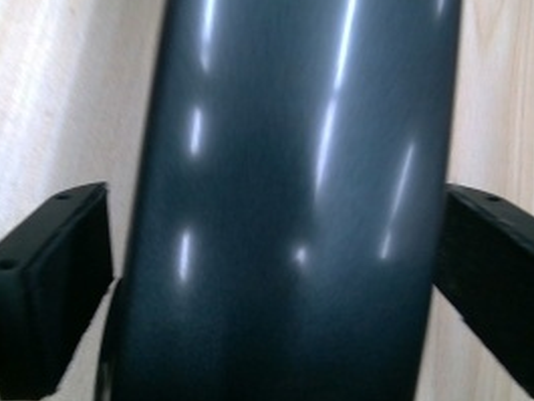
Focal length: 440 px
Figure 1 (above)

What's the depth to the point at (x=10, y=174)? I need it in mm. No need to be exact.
117
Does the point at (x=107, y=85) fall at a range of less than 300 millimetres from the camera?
Yes
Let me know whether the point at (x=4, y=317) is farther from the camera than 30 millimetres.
Yes
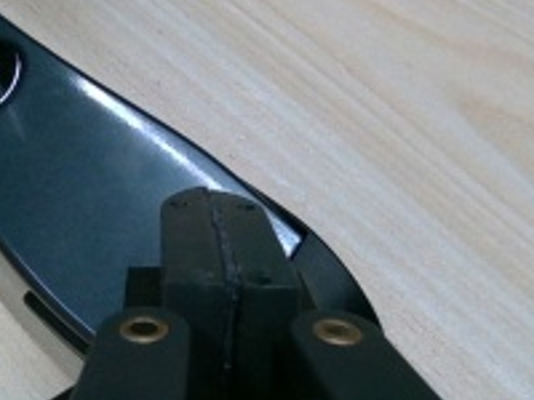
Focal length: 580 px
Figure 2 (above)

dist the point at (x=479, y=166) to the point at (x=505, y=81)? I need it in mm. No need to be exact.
29
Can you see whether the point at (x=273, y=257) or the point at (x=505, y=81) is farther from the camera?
point at (x=505, y=81)
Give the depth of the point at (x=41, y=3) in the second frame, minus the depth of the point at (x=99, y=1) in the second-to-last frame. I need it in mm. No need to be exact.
27
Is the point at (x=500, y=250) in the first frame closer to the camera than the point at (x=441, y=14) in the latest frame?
Yes
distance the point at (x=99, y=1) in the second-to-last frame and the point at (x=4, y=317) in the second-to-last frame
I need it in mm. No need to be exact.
107
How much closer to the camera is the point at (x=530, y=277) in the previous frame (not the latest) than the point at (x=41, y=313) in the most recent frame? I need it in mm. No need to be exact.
37
